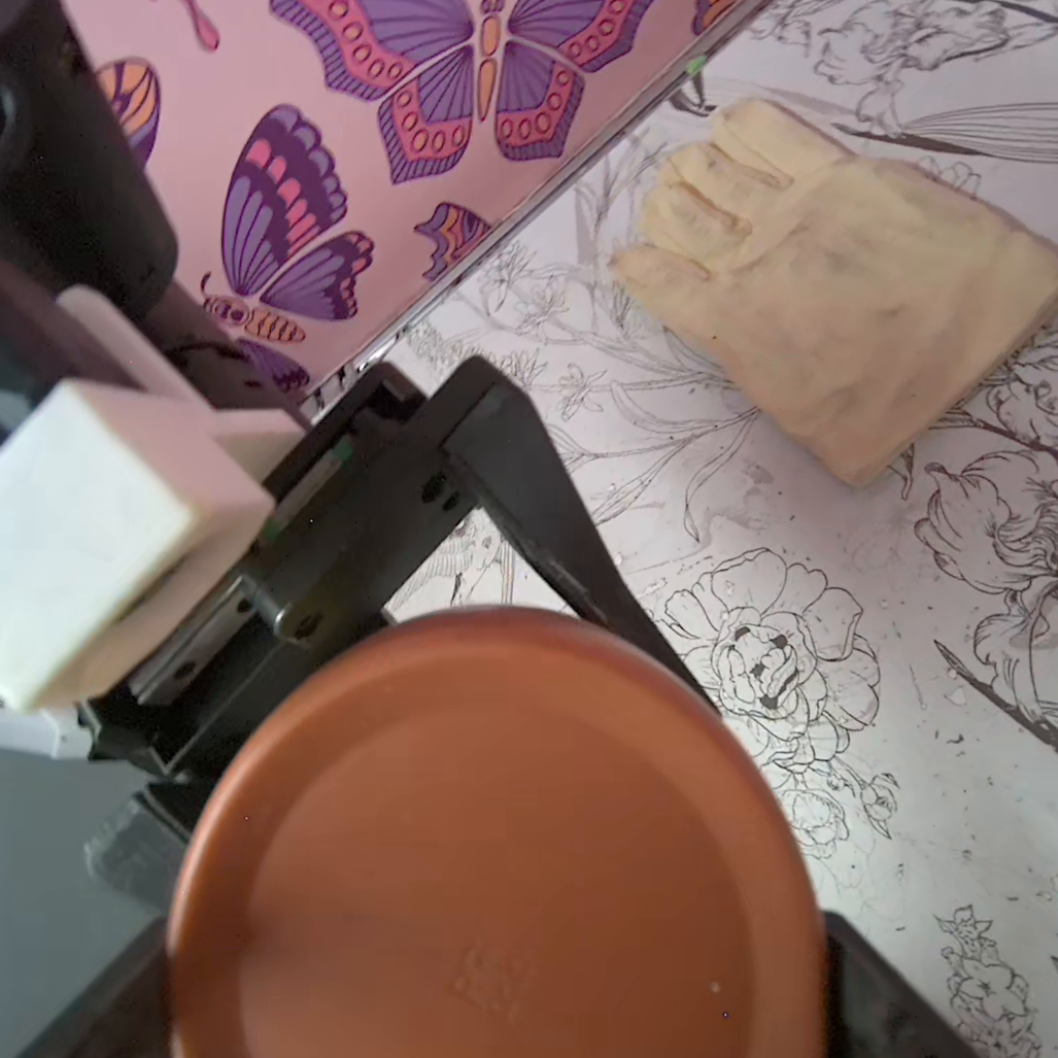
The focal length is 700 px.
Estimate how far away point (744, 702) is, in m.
0.350
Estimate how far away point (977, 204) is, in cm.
35.2
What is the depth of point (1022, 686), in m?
0.293
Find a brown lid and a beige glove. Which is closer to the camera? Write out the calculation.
Brown lid: pixel (498, 939), depth ≈ 8.2 cm
Beige glove: pixel (848, 281), depth ≈ 37.6 cm
Comparison: 8.2 < 37.6
Answer: brown lid
